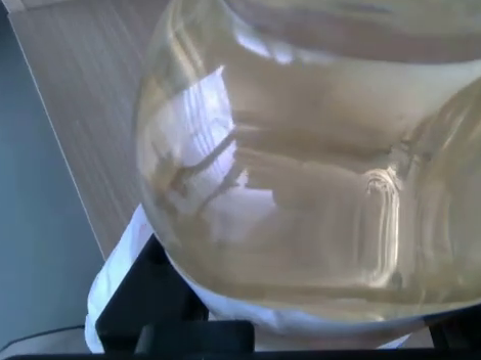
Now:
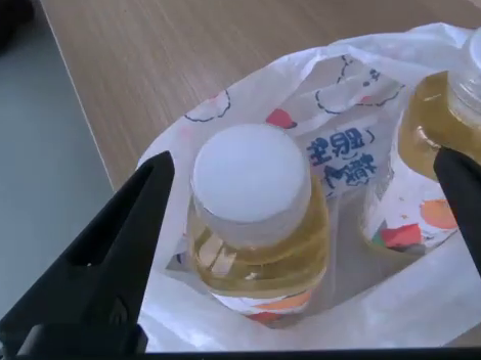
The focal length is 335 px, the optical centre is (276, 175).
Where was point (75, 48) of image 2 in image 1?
[49, 88]
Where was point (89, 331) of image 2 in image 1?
on the gripper
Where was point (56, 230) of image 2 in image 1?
out of view
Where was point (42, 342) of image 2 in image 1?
on the gripper
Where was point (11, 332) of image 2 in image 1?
on the gripper
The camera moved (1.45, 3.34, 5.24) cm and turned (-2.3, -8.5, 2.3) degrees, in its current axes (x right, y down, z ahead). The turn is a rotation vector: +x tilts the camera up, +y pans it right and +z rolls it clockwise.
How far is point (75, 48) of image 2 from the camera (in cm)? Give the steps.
In image 1: (49, 88)
Lens distortion: small
Without the rotation = (49, 88) rotated by (2.3, 8.5, -2.3) degrees = (110, 89)
Parallax in y = 89 − 48 = 41 px
Pixels from centre = 89 − 175 = -86 px
Depth = (focal length × move down − pixels from centre × move ahead) ÷ parallax = (335 × 3.34 − (-86) × 5.24) ÷ 41 = (1118.9 − (-450.64)) ÷ 41 = 1569.54 ÷ 41 = 38.3 cm
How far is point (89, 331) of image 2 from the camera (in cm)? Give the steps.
In image 1: it moves with the camera, so can't triangulate
Depth by eye ≈ 6.1 cm
